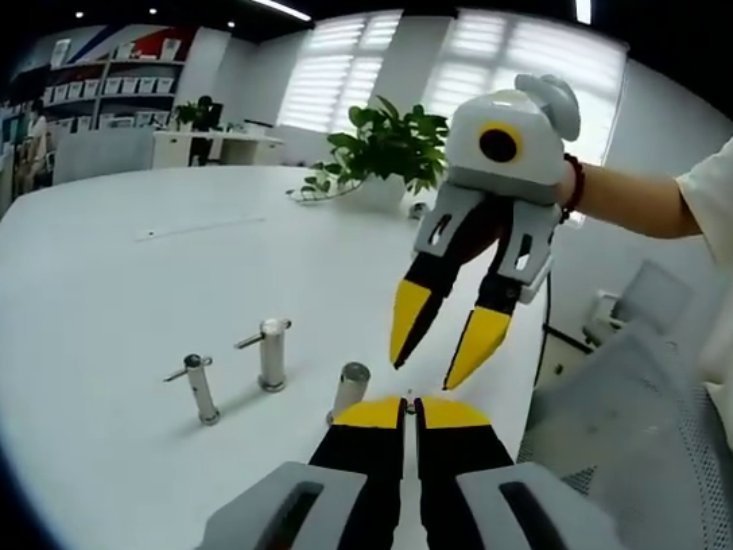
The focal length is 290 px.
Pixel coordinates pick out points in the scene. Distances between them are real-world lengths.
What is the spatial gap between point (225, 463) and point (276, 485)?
14.9 centimetres

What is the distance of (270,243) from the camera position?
479 mm

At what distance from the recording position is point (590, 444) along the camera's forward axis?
0.17 metres

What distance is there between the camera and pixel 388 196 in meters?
0.83

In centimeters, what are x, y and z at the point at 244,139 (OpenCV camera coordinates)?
(-141.6, -148.9, 273.7)

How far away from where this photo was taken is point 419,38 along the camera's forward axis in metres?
2.17

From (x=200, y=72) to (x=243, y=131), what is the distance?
6.933 feet

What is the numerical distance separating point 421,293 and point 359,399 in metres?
0.09

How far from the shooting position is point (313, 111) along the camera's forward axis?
10.712 ft

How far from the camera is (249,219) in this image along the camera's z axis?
554 millimetres

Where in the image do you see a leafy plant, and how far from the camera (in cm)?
[383,146], 76.4 cm

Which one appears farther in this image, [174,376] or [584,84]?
[584,84]

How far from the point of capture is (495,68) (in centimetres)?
185.8

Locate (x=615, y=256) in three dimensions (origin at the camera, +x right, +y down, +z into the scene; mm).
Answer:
(1903, -140, 1580)

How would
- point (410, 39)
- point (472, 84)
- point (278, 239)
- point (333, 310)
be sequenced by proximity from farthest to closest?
point (410, 39) > point (472, 84) > point (278, 239) > point (333, 310)

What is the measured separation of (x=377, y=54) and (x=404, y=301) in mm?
3465

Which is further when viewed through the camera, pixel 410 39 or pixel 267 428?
pixel 410 39

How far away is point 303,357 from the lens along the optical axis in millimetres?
267
